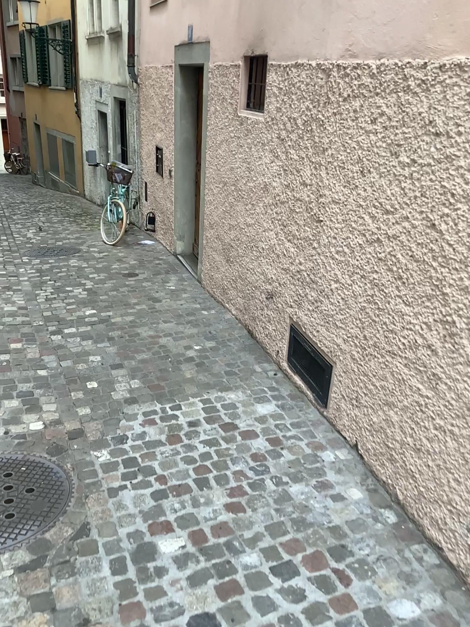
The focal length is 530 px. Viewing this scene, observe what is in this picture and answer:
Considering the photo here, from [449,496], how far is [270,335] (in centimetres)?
192

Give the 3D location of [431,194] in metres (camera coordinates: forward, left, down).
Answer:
(2.03, -0.75, -0.45)

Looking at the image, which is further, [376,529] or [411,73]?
[376,529]

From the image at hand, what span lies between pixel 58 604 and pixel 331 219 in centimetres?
212

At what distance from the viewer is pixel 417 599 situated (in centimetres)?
192

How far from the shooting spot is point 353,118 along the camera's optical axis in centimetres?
255

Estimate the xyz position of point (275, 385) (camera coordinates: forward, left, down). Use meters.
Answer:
(3.45, -0.26, 0.46)

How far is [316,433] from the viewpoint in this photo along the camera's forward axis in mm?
2932

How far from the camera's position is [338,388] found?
2.91 meters

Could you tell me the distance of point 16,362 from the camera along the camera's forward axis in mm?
3641

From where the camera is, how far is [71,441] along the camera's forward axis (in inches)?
109

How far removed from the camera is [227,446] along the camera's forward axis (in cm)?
279

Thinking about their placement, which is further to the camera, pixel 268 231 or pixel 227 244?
pixel 227 244

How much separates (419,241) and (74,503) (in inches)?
71.7

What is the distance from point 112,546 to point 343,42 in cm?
250

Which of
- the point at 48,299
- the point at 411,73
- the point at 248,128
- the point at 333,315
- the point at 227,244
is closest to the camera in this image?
the point at 411,73

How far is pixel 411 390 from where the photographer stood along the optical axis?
2242 millimetres

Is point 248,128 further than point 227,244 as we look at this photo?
No

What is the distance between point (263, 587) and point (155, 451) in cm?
98

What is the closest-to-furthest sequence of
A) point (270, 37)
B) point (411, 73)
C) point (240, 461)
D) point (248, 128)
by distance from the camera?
point (411, 73), point (240, 461), point (270, 37), point (248, 128)

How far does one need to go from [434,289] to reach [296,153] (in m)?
1.48

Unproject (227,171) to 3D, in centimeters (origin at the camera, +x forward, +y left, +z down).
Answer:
(441, 6, -118)

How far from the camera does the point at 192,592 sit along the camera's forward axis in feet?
6.24
